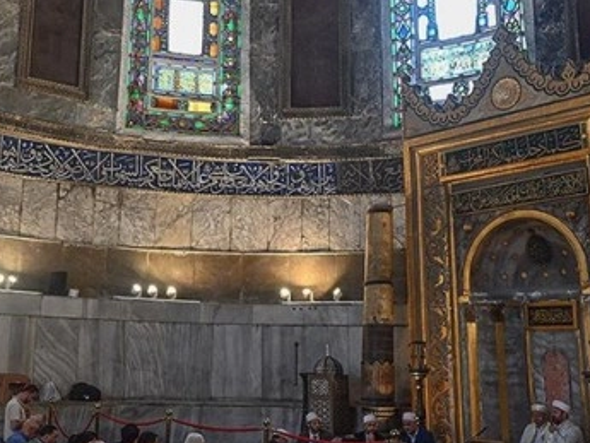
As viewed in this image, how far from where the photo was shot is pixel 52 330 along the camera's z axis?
9.07m

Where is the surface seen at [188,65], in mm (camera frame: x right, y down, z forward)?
(-1572, -2296, 11246)

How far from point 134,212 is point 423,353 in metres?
4.18

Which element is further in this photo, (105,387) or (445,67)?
(445,67)

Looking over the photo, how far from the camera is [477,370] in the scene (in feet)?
29.2

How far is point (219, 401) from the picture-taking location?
9.84 meters

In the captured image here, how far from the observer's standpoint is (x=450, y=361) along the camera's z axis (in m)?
8.90

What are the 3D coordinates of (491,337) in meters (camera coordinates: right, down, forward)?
(2.30, 1.37, 9.16)

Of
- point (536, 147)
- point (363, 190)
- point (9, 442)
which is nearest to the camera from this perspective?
point (9, 442)

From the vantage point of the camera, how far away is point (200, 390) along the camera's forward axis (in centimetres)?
984

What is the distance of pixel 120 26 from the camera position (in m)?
10.7

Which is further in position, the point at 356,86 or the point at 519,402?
the point at 356,86

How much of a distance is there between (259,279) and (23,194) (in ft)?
10.9

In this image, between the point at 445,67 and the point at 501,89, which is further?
the point at 445,67

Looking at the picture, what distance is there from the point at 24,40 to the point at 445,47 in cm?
577

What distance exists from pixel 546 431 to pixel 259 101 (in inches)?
235

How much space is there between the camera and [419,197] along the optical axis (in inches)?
381

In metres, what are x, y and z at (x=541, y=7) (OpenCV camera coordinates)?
(3.12, -2.72, 10.08)

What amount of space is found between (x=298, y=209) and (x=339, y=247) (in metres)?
0.78

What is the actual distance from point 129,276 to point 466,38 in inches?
224

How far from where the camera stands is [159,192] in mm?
10392

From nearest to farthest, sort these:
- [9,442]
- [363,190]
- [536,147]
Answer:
[9,442]
[536,147]
[363,190]

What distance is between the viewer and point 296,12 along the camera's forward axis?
1138 centimetres
